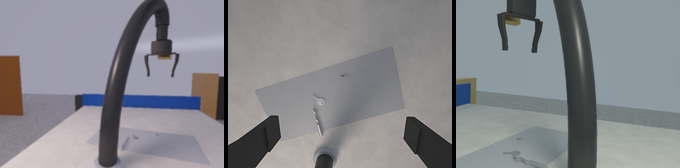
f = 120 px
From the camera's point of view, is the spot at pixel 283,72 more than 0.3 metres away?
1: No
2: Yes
2: Yes
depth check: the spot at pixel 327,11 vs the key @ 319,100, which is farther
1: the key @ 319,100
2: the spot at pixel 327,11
1: the key @ 319,100
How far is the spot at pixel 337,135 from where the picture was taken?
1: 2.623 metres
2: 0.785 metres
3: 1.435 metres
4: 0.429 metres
4: 0.429 metres
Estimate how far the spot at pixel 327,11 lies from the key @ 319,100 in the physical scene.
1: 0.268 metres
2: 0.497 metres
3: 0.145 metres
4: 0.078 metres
1: 0.268 metres
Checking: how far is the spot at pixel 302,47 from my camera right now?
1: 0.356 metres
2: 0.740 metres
1: 0.356 metres
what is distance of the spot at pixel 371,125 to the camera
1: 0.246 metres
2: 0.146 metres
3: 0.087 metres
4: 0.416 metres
4: 0.416 metres
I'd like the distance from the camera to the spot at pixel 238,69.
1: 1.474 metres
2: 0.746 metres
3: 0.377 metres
3: 0.377 metres
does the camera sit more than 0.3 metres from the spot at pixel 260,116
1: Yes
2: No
1: Yes
